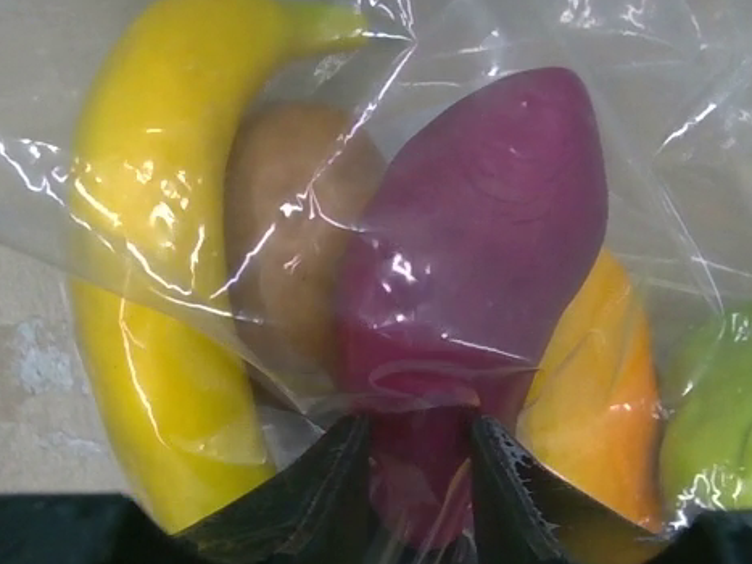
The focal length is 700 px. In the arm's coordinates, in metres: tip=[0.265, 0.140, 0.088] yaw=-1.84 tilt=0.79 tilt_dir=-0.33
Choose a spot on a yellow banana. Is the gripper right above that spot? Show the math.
Yellow banana: at (192, 62)
Where the gripper would land: (418, 424)
Error right in the image ≈ -0.050 m
Error up in the image ≈ 0.080 m
Image right, in the arm's axes = (cos(yaw), sin(yaw)) = (cos(-1.84), sin(-1.84)) = (-0.266, -0.964)
Image up, in the arm's axes = (-sin(yaw), cos(yaw)) = (0.964, -0.266)
Move = error right × image right + error up × image up = -0.050 × (-0.266, -0.964) + 0.080 × (0.964, -0.266) = (0.090, 0.027) m
Goal = tip + move = (0.265, 0.140) + (0.090, 0.027) = (0.355, 0.167) m
Length of the move = √(0.090² + 0.027²) = 0.094 m
Lined up (within 0.02 m)? 0.094 ≥ 0.02, so no
